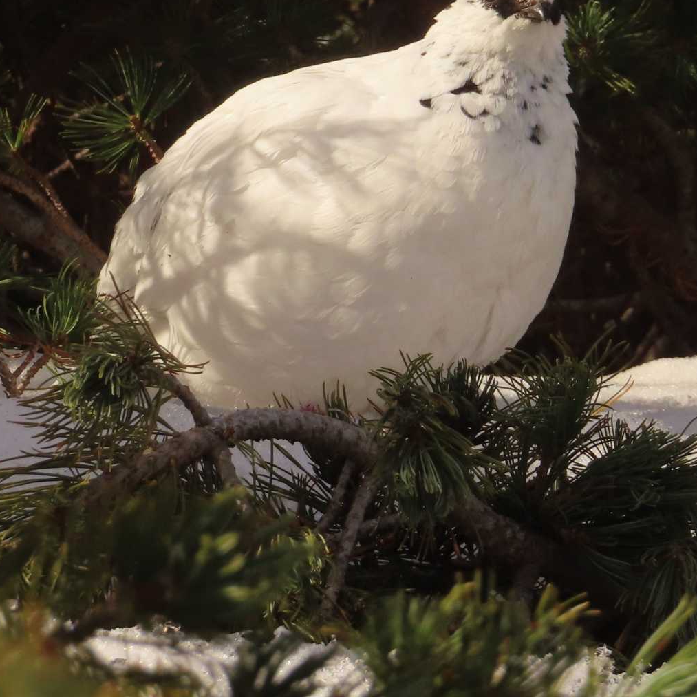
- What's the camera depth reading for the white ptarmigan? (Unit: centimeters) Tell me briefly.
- Roughly 93.8 centimeters.
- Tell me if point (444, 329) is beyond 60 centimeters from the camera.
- yes
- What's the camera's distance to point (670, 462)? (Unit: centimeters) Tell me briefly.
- 79.4 centimeters, roughly.
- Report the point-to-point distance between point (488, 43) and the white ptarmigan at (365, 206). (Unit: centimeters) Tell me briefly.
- Approximately 11.7 centimeters.
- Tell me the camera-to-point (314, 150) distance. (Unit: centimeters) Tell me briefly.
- Looks like 96.9 centimeters.
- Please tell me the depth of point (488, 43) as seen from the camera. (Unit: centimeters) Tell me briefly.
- I'd say 99.6 centimeters.
